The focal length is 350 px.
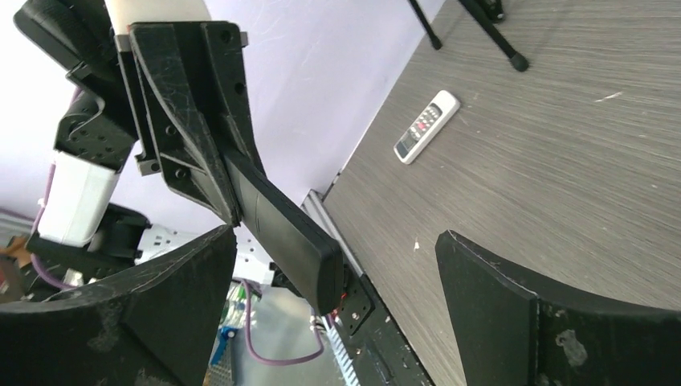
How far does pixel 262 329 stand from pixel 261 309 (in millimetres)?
53

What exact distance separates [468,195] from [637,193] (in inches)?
7.32

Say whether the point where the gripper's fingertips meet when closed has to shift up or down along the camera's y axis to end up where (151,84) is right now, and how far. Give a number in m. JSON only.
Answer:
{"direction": "up", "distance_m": 0.078}

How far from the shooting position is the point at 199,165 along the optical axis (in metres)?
0.206

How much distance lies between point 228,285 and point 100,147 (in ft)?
0.845

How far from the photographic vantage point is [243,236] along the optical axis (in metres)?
0.541

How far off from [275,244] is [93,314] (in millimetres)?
100

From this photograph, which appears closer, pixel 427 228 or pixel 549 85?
pixel 549 85

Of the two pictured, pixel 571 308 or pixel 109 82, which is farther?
pixel 109 82

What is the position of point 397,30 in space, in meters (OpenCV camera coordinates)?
(0.122, -0.365, 0.774)

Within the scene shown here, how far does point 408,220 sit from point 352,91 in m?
0.384

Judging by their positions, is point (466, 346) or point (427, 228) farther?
point (427, 228)

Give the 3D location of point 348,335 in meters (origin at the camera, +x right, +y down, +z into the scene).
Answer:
(0.009, 0.230, 0.564)

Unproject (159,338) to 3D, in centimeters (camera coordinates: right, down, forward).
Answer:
(-4.6, 3.6, 8.7)

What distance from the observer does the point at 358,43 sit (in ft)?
2.490

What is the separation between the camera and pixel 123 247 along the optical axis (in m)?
0.467

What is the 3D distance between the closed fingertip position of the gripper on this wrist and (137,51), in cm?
15.0

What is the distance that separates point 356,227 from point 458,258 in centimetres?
54.6

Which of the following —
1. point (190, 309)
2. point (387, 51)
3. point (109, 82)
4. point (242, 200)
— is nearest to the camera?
point (190, 309)

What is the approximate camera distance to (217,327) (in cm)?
12.8

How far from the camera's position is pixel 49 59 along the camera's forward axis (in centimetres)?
59.2

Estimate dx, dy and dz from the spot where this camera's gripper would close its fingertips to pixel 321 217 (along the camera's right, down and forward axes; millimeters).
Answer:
(-44, 35, 634)

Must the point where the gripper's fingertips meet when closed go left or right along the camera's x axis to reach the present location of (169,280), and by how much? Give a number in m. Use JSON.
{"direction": "left", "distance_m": 0.043}

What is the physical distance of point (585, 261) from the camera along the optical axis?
1.086 ft

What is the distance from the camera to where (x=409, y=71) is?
2.334 feet

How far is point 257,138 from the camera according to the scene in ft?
2.558

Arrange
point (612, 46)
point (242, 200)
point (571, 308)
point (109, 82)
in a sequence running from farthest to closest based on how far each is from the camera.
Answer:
point (612, 46) > point (109, 82) > point (242, 200) > point (571, 308)
